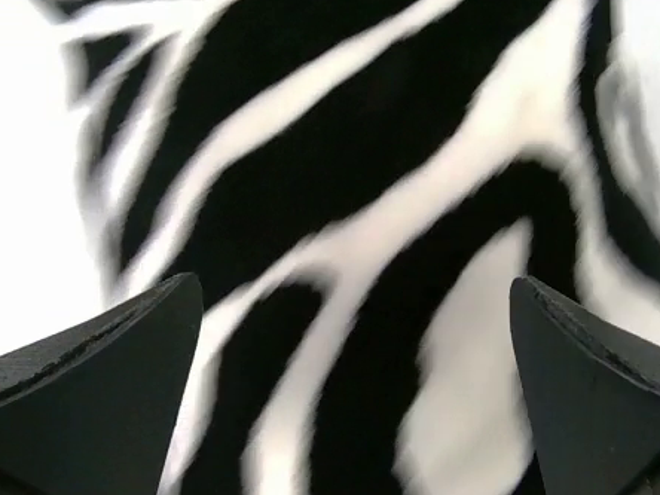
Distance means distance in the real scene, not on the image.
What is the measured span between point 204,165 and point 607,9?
33.1 centimetres

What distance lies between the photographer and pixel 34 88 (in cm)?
46.8

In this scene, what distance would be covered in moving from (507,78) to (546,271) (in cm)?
14.9

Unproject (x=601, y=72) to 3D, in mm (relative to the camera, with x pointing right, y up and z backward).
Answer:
(206, 133, -423)

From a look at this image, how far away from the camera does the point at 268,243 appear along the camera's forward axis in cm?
44.5

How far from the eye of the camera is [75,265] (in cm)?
46.2

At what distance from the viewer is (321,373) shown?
0.439m

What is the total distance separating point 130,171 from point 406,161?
212 mm

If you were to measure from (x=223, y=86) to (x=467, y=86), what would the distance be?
7.26 inches

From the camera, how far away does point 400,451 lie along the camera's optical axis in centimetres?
43.4

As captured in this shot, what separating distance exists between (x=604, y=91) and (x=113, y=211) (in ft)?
1.264

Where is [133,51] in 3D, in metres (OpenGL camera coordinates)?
(-0.153, 0.153, -0.460)

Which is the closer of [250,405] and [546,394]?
[546,394]

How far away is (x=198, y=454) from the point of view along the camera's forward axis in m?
0.447

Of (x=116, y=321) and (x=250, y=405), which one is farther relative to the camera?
(x=250, y=405)

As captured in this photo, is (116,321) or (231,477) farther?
(231,477)

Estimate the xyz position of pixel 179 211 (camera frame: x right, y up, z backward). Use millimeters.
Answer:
(-114, 27, -453)

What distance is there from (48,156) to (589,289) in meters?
0.425

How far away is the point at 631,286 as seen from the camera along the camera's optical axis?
1.372 ft

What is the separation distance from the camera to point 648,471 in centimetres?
7.2

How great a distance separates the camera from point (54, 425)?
87 millimetres
